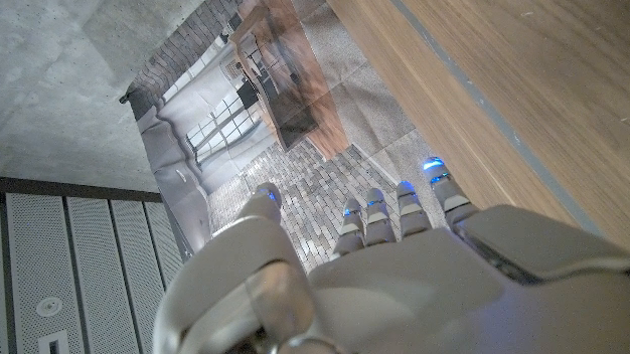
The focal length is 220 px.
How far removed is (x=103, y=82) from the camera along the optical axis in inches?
37.48

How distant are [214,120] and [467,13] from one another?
0.769 meters

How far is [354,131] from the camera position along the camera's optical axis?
600 millimetres

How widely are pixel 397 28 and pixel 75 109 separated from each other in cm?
132.1

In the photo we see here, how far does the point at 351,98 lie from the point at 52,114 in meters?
1.249

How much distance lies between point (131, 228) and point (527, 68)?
1.858 m

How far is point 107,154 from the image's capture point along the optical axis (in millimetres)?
1238

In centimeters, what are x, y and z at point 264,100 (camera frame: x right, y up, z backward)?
(-16.3, 22.6, -73.0)

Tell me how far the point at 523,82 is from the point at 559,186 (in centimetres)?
10.0

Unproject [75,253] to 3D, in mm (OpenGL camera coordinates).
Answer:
(-1218, -362, -1128)

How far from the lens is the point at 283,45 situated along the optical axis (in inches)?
27.53

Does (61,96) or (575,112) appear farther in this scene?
(61,96)

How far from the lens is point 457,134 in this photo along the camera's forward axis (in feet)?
1.129

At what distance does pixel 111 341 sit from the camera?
1.051 meters

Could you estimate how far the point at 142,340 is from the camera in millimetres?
1148

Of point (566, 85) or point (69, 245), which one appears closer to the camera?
point (566, 85)

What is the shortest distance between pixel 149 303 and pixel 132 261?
247 millimetres

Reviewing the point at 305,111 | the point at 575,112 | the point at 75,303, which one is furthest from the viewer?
the point at 75,303

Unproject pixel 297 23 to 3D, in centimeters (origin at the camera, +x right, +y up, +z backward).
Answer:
(-5.3, 42.0, -68.9)

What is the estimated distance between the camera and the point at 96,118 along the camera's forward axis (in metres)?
1.055

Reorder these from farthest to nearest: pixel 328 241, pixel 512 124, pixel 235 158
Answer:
pixel 235 158
pixel 328 241
pixel 512 124

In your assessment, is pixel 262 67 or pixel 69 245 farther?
pixel 69 245

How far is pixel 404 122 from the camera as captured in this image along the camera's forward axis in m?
0.555
